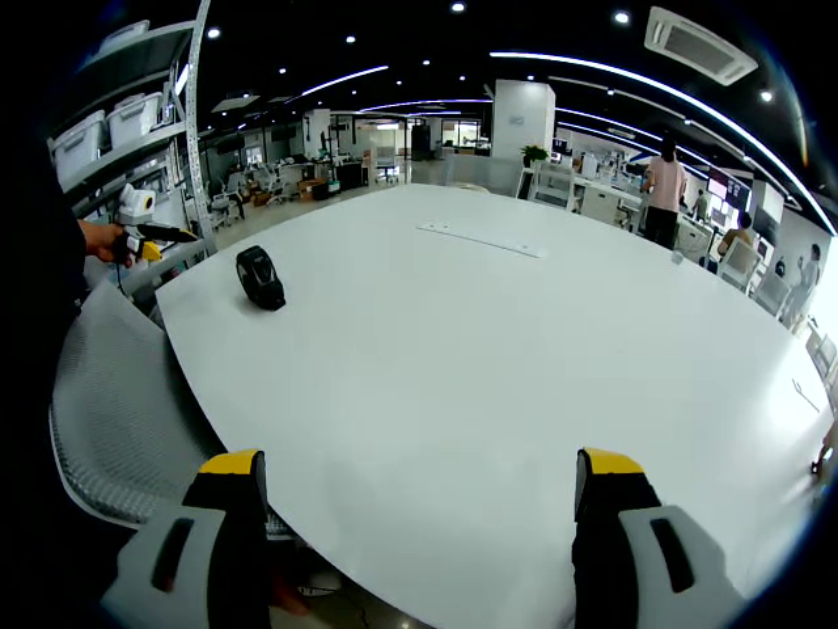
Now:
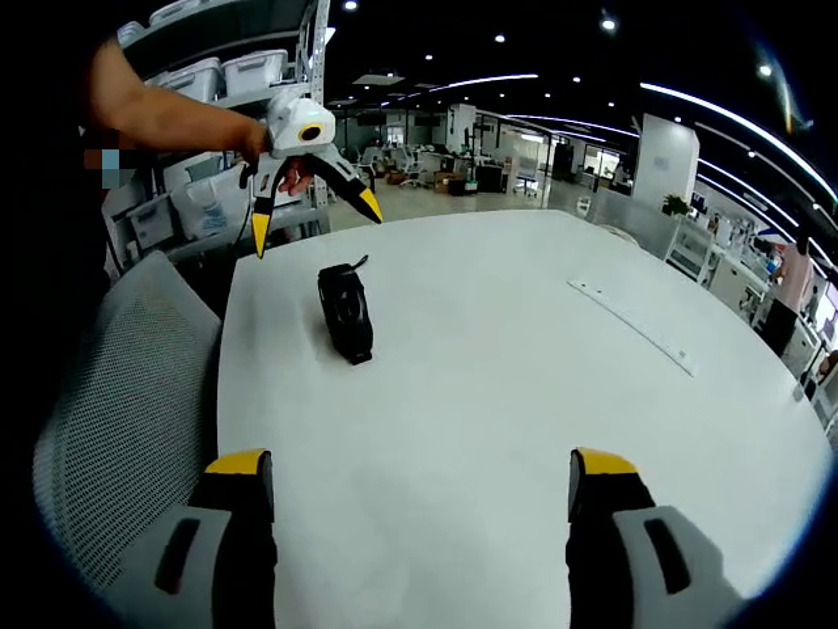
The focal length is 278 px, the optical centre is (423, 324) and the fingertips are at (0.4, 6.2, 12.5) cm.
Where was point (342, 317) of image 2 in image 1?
[261, 279]
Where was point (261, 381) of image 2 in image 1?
[210, 349]
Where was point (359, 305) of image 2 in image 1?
[270, 269]
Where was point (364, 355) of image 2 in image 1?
[281, 300]
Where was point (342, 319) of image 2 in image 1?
[261, 280]
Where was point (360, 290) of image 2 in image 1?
[269, 259]
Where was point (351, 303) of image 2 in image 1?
[265, 265]
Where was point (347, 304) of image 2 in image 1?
[263, 267]
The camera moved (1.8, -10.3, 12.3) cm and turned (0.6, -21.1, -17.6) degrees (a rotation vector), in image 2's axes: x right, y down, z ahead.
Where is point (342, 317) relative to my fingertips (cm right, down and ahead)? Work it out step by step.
Same point in image 1: (261, 279)
Lens distortion: too large to triangulate
Depth ≈ 28.5 cm
Right of the camera ≈ -8.6 cm
Down from the camera ≈ -0.8 cm
Offset = (right, down, depth) - fingertips = (-8.6, -0.8, 28.5) - (0.4, 6.2, 12.5) = (-9.0, -7.0, 16.0) cm
Between the fingers? no
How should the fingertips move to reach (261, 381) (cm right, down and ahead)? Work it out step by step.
Same point in image 1: (210, 349)
Lens distortion: too large to triangulate
Depth ≈ 26.6 cm
Right of the camera ≈ -18.1 cm
Down from the camera ≈ 6.3 cm
Offset = (right, down, depth) - fingertips = (-18.1, 6.3, 26.6) - (0.4, 6.2, 12.5) = (-18.5, 0.1, 14.1) cm
Between the fingers? no
